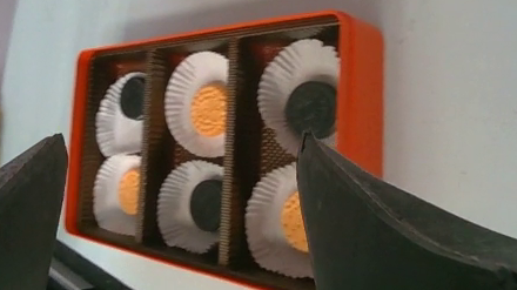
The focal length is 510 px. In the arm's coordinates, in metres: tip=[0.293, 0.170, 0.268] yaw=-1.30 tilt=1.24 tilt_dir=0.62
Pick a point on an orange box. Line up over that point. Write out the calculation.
Orange box: at (249, 41)
Where the gripper would land: (465, 170)
Error right in the picture ≈ -0.143 m
Error up in the picture ≈ 0.109 m
Picture right, in the arm's axes = (cos(yaw), sin(yaw)) = (cos(-1.30), sin(-1.30)) = (0.267, -0.964)
Picture up, in the arm's axes = (-sin(yaw), cos(yaw)) = (0.964, 0.267)
Move = error right · picture right + error up · picture up = -0.143 · (0.267, -0.964) + 0.109 · (0.964, 0.267) = (0.067, 0.167) m
Target = tip + move = (0.293, 0.170) + (0.067, 0.167) = (0.360, 0.337) m
Length of the move = √(0.067² + 0.167²) = 0.180 m
Lined up to begin with (within 0.02 m)? 0.180 ≥ 0.02, so no
